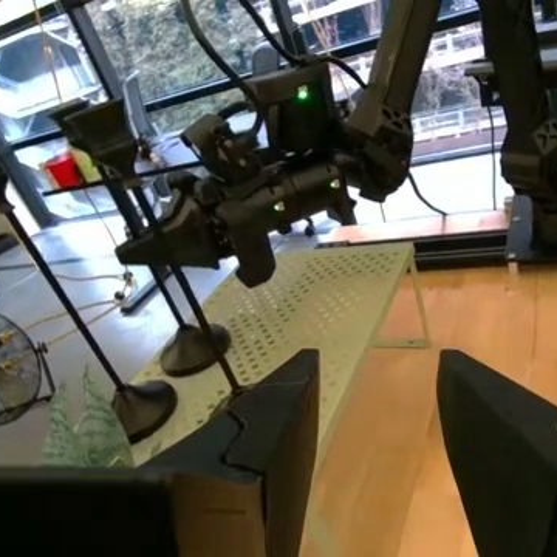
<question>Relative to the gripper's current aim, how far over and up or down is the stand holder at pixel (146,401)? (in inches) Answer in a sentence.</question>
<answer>The offset is 6.4 inches left and 6.8 inches down.</answer>
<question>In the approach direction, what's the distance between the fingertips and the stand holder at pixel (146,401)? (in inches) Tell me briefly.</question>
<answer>9.9 inches.</answer>
